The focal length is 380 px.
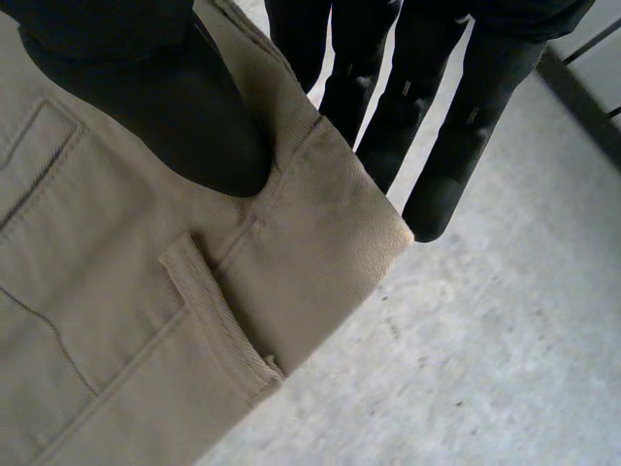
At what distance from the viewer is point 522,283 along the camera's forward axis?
2.636ft

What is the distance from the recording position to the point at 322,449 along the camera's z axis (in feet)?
1.813

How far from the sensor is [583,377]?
79.3 cm

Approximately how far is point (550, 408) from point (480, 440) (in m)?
0.188

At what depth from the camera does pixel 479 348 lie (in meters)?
0.719

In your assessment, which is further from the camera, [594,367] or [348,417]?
[594,367]

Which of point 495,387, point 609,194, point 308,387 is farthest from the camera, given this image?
point 609,194

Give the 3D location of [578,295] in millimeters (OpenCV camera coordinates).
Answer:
(613, 148, 854)

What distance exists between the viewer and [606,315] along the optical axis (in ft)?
2.847

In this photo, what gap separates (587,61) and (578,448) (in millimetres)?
876

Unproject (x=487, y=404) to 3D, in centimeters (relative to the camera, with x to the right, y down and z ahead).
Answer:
(32.9, 31.8, 69.1)

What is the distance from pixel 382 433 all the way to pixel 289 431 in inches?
6.25

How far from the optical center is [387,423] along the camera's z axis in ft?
1.993

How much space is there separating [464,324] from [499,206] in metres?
0.290

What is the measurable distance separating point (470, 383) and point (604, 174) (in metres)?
0.738

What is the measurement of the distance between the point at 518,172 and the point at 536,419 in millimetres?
530

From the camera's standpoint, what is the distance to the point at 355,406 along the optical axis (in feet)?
1.949

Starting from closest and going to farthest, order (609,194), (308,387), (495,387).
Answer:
1. (308,387)
2. (495,387)
3. (609,194)

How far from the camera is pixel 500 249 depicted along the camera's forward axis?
80.9 cm

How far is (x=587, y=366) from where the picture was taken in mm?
804

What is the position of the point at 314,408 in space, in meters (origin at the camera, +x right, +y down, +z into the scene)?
(0.012, 0.265, 0.567)

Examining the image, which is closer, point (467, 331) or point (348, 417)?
point (348, 417)

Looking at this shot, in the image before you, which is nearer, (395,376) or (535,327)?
(395,376)
